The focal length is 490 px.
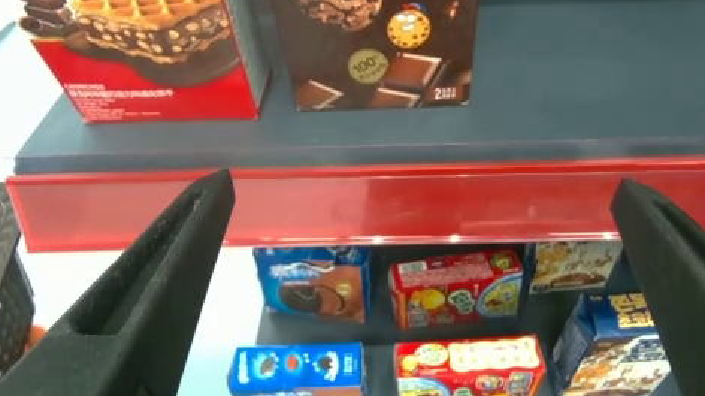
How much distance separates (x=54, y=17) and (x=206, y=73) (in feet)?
0.20

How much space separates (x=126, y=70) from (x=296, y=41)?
0.244 feet

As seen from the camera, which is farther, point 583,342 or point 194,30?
point 583,342

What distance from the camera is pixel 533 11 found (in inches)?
11.42

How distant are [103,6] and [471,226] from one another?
0.580 feet

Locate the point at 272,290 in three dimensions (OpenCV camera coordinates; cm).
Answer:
(-8.9, 10.5, 55.7)

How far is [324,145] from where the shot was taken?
224mm

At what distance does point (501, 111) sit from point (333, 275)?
0.33 metres

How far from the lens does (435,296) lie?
1.697ft

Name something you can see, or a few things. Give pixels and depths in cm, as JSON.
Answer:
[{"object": "red wafer box", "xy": [130, 27], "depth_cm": 20.7}, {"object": "brown cookie box", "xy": [369, 20], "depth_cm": 20.8}]

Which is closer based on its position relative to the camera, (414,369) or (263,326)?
(414,369)

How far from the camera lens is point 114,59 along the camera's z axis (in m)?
0.22

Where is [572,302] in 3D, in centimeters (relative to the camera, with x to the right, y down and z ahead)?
(25.7, 12.2, 54.8)

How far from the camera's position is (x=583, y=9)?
0.948ft

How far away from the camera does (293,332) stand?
21.94 inches

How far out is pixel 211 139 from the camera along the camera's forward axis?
230mm

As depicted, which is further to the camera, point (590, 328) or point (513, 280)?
point (513, 280)

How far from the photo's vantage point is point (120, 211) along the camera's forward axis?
227 millimetres
